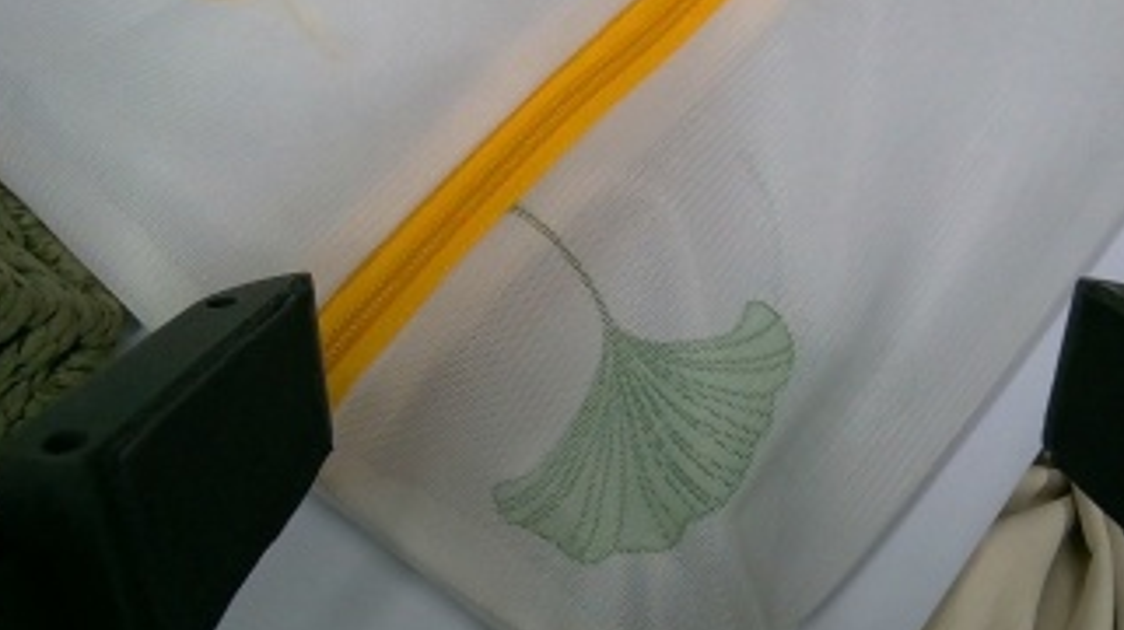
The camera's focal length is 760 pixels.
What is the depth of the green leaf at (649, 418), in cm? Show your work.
True size: about 3.1 cm
Opposite edges: (594, 387), (745, 474)
Size in the image = sqrt((745 - 594)^2 + (474 - 387)^2) = 174 px
Depth = focal length * true size / size in the image = 760 * 3.1 / 174 = 13.5 cm
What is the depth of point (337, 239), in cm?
13.5
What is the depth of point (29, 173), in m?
0.131
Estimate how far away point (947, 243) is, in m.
0.147
